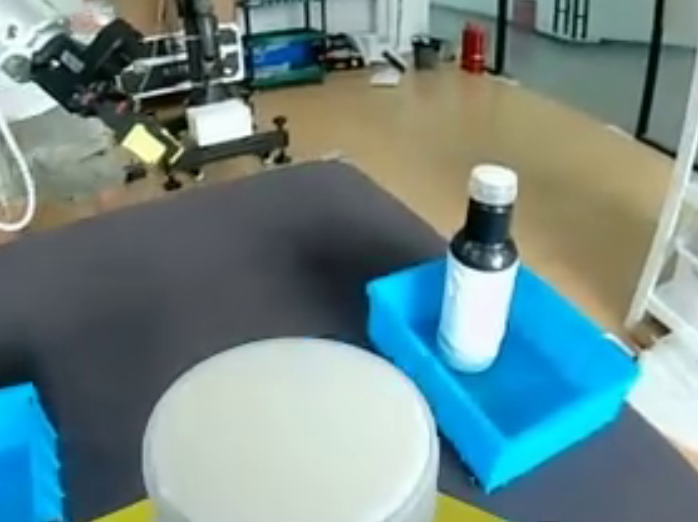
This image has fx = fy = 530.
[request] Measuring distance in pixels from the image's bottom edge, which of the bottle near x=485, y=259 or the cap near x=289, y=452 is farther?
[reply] The bottle
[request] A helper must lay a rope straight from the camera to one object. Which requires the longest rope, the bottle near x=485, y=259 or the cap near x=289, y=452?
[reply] The bottle
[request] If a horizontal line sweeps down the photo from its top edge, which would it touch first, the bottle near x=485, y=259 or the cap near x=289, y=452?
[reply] The bottle
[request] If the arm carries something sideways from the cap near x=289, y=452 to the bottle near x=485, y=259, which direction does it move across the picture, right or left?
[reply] Right
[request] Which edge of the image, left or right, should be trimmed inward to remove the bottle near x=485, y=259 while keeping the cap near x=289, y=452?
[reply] Right
